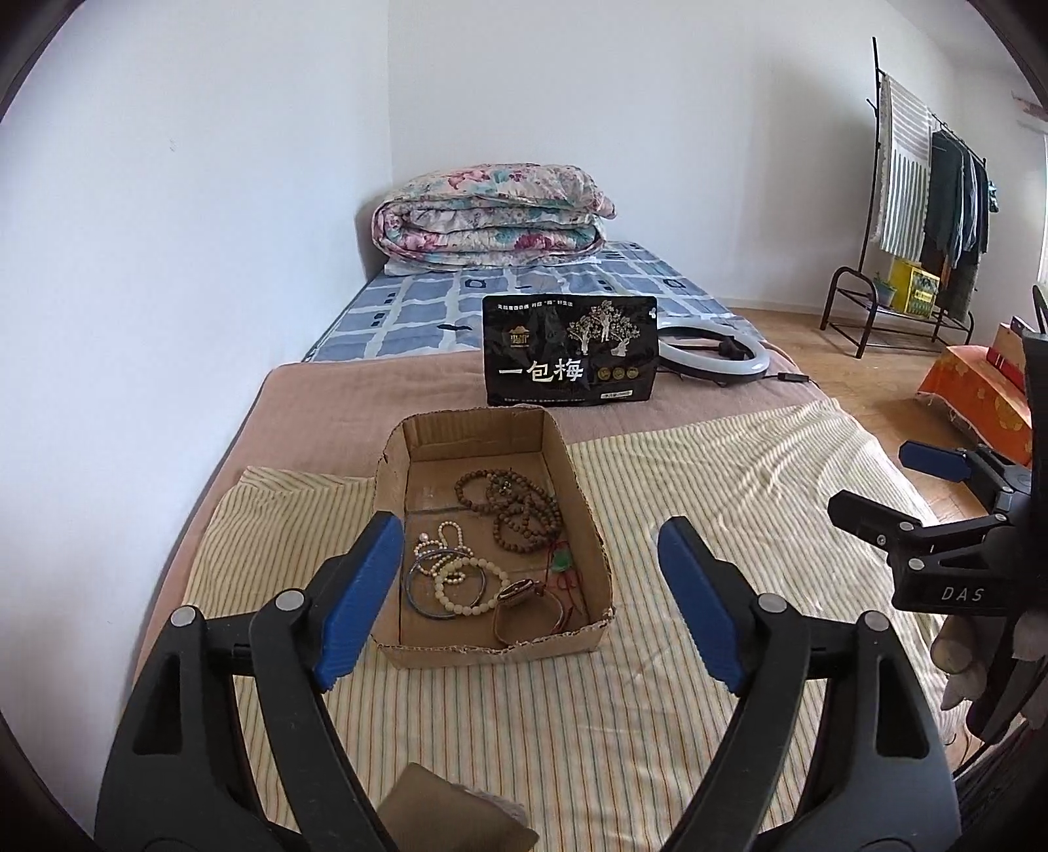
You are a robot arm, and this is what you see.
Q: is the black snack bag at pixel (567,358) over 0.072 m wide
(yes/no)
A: Yes
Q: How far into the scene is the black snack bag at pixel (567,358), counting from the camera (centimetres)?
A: 53.1 cm
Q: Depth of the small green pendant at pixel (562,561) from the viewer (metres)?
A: 0.338 m
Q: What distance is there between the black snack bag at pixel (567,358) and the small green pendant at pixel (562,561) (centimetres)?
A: 28.2 cm
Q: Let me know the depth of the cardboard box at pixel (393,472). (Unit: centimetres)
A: 39.2 cm
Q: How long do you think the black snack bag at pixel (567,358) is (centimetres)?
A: 23.6 cm
